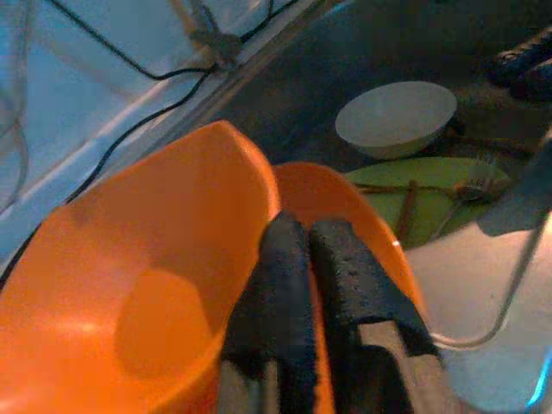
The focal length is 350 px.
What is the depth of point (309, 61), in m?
0.524
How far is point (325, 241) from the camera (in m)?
0.083
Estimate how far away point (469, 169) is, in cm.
40.6
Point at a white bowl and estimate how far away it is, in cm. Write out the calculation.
Pixel: (393, 120)
Edge pixels: (341, 137), (456, 102)
Apparent size = √((456 - 341)² + (137 - 102)²) = 120 px
Real size ≈ 15.5 cm
Distance = focal length · real size / apparent size = 350 · 15.5 / 120 = 45.2 cm
